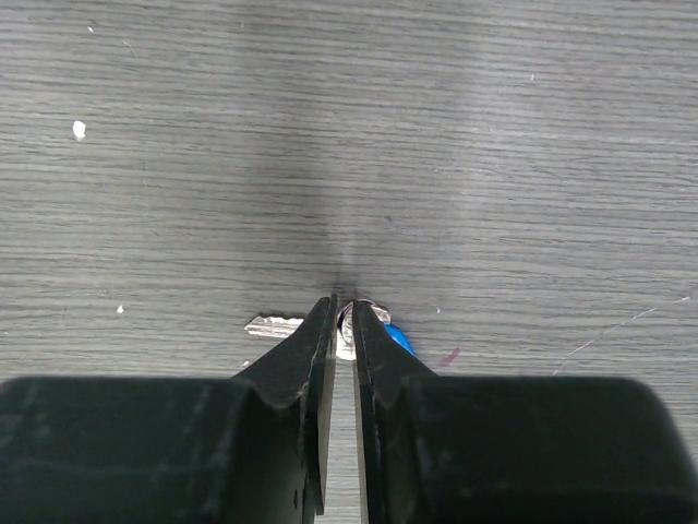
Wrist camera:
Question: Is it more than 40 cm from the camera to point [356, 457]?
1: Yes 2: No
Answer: 2

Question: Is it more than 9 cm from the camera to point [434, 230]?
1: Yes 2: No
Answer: 1

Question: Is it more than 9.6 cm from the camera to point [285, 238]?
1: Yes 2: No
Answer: 1

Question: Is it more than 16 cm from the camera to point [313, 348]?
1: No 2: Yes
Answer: 1

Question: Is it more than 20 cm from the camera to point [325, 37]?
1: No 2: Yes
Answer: 1

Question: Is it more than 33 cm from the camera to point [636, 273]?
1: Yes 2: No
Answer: 2

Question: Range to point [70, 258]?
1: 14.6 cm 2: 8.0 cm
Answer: 1

